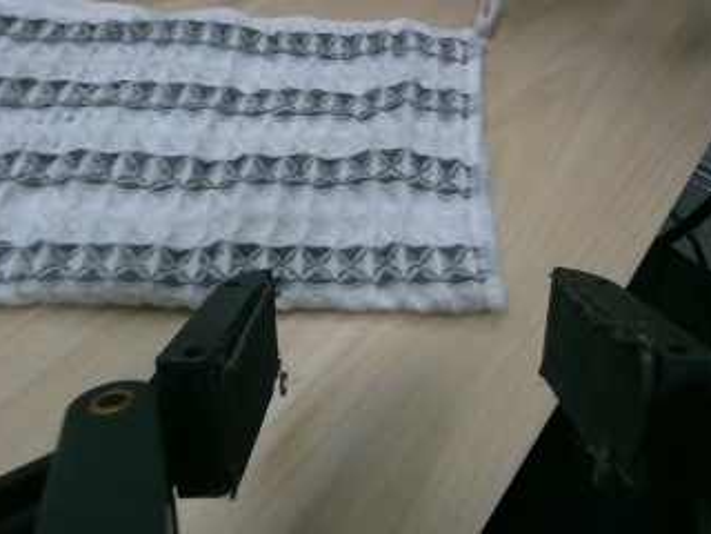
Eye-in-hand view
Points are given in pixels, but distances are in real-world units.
The distance separating the spot at (105, 205) and the spot at (134, 330) is roughly 4cm.
The spot at (158, 188) lies at a distance from the spot at (285, 439) of about 9cm.
The estimated distance from the spot at (67, 105) to the spot at (516, 96) is 17cm.
